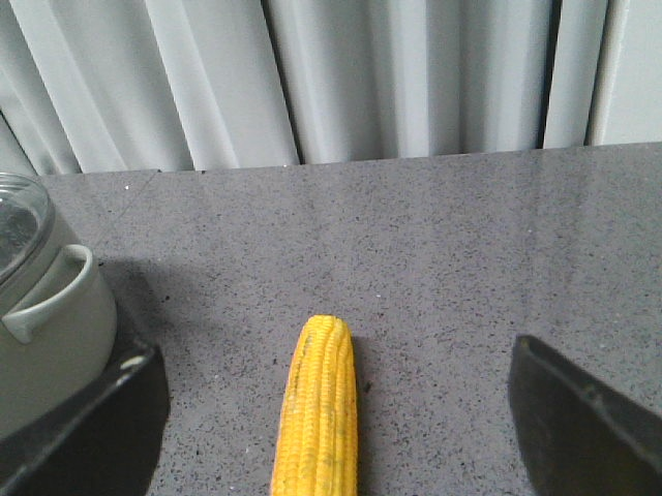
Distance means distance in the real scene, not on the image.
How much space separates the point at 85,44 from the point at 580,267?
60.0 cm

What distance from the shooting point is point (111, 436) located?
9.0cm

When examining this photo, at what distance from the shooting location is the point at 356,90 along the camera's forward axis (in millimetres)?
632

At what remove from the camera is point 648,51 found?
530mm

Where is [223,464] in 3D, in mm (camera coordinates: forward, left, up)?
(345, 75, -154)

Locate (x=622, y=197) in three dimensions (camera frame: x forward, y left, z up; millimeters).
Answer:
(512, -288, 39)

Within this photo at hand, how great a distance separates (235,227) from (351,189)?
14.4 centimetres

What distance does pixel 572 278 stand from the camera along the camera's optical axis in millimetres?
435

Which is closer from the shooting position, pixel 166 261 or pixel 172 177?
pixel 166 261

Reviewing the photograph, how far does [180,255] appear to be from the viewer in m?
0.55

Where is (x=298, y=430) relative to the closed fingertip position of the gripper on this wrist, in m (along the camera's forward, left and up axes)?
(0.184, 0.022, -0.083)

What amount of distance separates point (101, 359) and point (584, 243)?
1.399ft

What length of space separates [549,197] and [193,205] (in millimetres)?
410

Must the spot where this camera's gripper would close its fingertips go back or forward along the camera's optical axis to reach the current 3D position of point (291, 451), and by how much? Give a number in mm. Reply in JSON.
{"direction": "forward", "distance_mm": 176}

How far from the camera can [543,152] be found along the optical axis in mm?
606

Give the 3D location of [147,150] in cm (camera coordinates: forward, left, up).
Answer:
(70.7, 26.1, 12.1)

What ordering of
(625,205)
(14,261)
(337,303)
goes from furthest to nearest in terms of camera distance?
1. (625,205)
2. (337,303)
3. (14,261)

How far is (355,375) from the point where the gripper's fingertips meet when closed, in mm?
281

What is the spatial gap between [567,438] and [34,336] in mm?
339

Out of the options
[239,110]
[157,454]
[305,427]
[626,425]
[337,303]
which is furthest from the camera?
[239,110]

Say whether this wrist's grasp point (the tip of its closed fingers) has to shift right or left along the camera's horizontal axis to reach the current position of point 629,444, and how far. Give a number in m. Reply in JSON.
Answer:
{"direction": "right", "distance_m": 0.041}

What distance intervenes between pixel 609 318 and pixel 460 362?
4.81 inches

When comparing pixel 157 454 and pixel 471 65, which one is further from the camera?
pixel 471 65

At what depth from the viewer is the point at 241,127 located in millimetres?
649

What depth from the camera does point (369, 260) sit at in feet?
1.62

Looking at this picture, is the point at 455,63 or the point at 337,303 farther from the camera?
the point at 455,63

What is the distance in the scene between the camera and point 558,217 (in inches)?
19.82
